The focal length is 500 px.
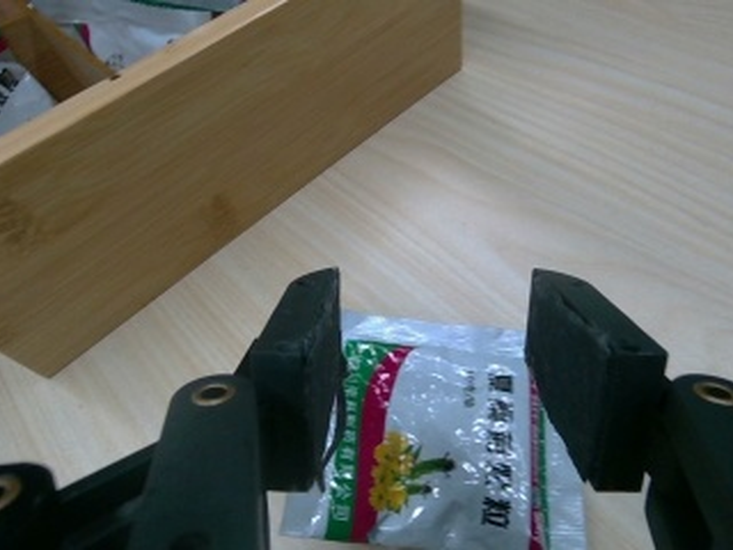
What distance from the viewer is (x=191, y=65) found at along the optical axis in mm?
158

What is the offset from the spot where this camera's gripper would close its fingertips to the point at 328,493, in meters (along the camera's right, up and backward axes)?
(-0.025, -0.055, -0.027)

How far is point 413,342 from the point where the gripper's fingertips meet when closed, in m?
0.055

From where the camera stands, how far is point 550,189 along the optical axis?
200 millimetres

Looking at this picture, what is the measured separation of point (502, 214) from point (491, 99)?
0.074 m

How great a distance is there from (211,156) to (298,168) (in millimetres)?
43

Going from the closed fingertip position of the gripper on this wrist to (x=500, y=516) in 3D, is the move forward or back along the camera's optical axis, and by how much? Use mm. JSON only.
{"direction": "forward", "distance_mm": 18}

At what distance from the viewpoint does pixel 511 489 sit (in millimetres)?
133

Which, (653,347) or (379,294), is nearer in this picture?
(653,347)

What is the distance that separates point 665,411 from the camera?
0.066m

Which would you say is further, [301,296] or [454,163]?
[454,163]

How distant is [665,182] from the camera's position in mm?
193

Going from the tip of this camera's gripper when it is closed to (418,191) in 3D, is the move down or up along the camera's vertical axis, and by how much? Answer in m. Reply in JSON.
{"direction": "up", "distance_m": 0.042}

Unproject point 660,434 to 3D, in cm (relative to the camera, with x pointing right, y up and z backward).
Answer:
(4.1, -2.2, -6.8)

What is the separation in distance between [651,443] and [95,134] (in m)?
0.158

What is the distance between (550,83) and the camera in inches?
9.39

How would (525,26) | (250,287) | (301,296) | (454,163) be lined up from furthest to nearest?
(525,26), (454,163), (250,287), (301,296)

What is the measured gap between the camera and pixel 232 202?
0.198 m

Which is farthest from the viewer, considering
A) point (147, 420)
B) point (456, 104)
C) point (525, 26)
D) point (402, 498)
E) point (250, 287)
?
point (525, 26)

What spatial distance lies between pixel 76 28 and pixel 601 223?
0.702 ft

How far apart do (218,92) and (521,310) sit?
12.6 cm

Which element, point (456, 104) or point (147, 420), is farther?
point (456, 104)

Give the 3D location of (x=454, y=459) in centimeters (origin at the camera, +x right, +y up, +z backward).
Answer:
(2.5, -5.2, -13.8)

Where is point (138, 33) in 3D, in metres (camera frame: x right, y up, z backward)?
(-0.082, 0.087, -0.182)

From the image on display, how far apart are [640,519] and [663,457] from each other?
80 millimetres

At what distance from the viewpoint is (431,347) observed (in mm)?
162

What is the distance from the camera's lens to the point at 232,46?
0.164m
